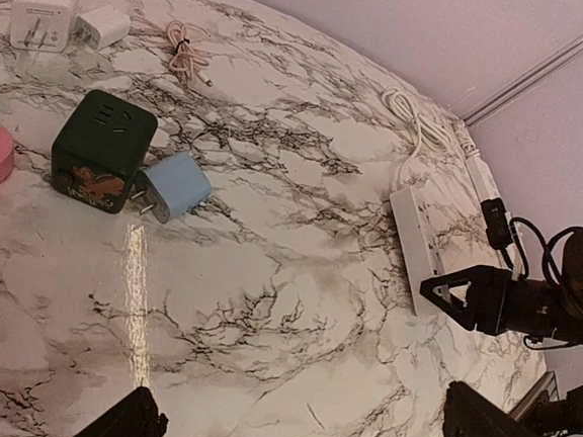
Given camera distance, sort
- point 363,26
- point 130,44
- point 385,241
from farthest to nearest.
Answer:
point 363,26 → point 385,241 → point 130,44

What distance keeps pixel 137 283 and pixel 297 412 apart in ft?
0.512

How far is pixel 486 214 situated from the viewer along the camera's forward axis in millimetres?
326

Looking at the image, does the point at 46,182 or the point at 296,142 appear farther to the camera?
the point at 296,142

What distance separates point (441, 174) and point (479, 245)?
151 mm

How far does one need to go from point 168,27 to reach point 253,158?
0.192 m

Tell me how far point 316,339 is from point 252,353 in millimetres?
64

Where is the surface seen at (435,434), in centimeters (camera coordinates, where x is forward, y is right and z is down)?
(31.0, 16.3, 24.4)

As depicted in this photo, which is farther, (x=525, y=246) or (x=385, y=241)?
(x=525, y=246)

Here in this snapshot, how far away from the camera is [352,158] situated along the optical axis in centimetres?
43.3

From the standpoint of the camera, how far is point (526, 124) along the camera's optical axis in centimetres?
75.3

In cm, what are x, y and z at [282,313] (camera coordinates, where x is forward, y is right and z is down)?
(27.4, -0.7, 7.8)

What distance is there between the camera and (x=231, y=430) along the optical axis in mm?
206

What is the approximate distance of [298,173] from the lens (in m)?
0.358

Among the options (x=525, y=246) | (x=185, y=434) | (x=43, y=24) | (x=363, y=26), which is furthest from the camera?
(x=525, y=246)

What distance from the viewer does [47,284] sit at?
179 mm

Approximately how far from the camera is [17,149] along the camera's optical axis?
197 millimetres

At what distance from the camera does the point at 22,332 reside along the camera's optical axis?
0.515 ft

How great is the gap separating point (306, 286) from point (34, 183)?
0.782 feet

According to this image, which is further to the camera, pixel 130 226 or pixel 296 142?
pixel 296 142

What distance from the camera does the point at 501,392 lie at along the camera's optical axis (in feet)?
1.405

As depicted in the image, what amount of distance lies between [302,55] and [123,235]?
1.286ft

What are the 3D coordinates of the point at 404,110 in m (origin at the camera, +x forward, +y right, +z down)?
(0.617, 0.217, -0.210)
